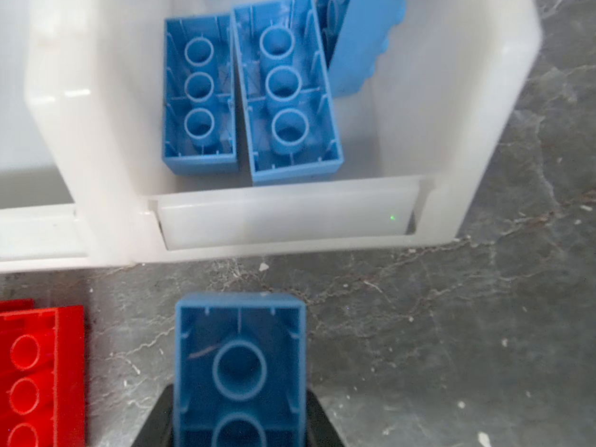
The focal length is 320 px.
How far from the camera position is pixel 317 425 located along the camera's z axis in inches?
3.05

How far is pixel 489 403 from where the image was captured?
15.1cm

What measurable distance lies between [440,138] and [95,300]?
0.512ft

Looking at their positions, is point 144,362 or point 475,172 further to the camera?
point 144,362

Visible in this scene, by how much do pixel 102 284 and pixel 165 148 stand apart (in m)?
0.072

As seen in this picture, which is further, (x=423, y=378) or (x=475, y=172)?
(x=423, y=378)

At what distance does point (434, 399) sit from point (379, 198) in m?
0.090

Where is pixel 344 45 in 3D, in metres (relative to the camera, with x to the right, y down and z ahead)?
(0.016, -0.064, 0.126)

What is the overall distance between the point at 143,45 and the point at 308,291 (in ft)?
0.388

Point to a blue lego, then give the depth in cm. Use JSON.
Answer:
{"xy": [240, 378], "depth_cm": 7.7}

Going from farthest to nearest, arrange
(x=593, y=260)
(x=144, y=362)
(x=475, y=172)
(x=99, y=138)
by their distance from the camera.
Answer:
(x=593, y=260)
(x=144, y=362)
(x=475, y=172)
(x=99, y=138)

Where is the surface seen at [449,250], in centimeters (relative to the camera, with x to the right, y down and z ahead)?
(6.6, 1.1, 15.9)

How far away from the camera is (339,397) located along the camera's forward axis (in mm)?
145

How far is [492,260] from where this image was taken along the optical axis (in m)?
0.160

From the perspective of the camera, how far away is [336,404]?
144 mm

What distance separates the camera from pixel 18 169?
0.142 metres

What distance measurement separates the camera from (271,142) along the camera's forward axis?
115mm

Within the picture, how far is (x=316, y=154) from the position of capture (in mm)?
117
